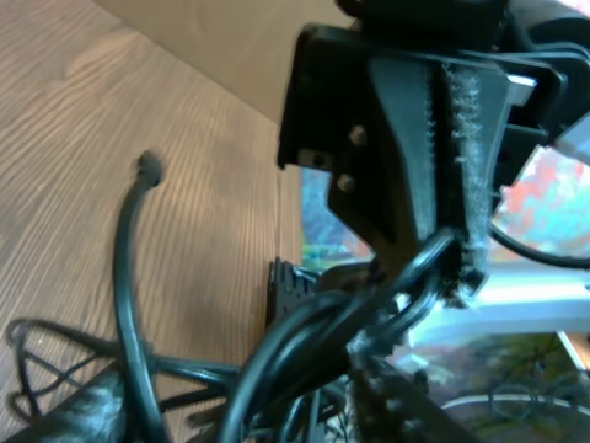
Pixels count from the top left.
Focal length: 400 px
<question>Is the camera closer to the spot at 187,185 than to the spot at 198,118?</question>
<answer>Yes.</answer>
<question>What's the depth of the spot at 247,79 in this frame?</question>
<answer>804mm.</answer>
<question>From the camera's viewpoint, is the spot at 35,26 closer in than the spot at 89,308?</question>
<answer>No.</answer>
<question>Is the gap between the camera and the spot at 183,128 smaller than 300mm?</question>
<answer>No.</answer>
